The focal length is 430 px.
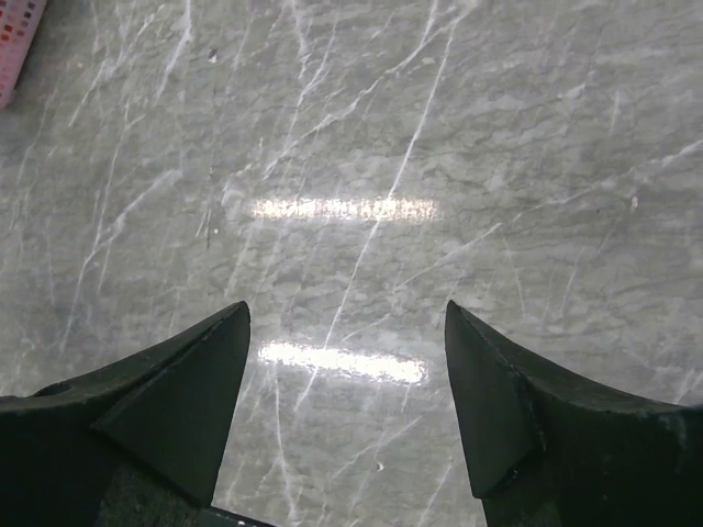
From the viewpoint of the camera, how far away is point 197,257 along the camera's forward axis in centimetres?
40.0

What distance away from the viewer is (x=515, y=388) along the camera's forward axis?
8.0 centimetres

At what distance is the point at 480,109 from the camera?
309 mm

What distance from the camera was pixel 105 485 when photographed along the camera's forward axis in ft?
0.224

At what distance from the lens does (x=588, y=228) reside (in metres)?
0.284

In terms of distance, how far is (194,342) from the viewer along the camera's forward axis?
0.106 metres

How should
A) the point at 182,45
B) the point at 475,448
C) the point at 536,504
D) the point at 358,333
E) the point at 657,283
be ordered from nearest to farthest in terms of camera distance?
1. the point at 536,504
2. the point at 475,448
3. the point at 657,283
4. the point at 358,333
5. the point at 182,45

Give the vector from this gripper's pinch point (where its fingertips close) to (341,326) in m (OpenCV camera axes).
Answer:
(-0.010, 0.034, 0.199)

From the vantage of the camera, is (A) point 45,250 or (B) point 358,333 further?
(A) point 45,250

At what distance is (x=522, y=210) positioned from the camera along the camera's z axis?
29.9 centimetres

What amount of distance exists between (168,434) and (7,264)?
0.557 m

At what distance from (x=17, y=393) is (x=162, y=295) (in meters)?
0.252

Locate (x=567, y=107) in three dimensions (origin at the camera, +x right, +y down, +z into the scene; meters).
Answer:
(0.139, -0.104, 0.289)

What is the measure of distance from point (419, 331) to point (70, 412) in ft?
0.919

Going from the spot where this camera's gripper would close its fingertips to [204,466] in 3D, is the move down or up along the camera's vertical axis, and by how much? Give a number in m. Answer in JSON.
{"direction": "down", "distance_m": 0.034}

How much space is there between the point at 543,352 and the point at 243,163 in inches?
11.31

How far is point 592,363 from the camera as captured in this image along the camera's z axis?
0.930 ft

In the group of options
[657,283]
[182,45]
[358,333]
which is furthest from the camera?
[182,45]

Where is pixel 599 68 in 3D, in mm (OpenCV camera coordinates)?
(158, -127, 282)

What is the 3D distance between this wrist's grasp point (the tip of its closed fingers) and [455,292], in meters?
0.183

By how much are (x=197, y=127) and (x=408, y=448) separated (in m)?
0.335

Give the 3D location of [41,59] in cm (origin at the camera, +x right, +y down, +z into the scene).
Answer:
(-35.8, -22.6, 47.9)

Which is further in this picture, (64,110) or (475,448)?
(64,110)

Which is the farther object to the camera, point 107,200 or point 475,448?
point 107,200

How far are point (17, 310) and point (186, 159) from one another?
0.293 meters

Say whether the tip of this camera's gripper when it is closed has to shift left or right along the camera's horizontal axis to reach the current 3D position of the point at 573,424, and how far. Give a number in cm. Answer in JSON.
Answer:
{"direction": "right", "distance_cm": 3.4}

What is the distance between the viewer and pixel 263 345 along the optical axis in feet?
1.228
